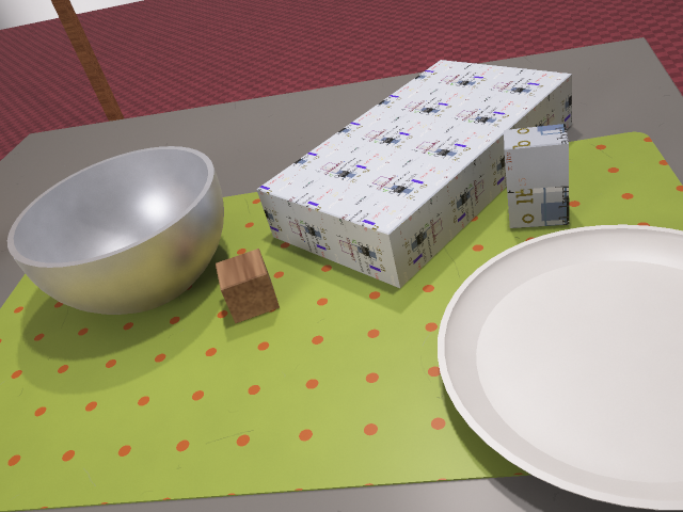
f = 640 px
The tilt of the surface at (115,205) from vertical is 20°.
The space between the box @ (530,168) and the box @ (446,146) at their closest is 0.6 inches.
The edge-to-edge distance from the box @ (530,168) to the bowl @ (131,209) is 7.6 inches.
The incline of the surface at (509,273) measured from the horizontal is 33°.
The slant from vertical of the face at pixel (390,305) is 90°.
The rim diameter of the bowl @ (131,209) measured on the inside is 5.4 inches.
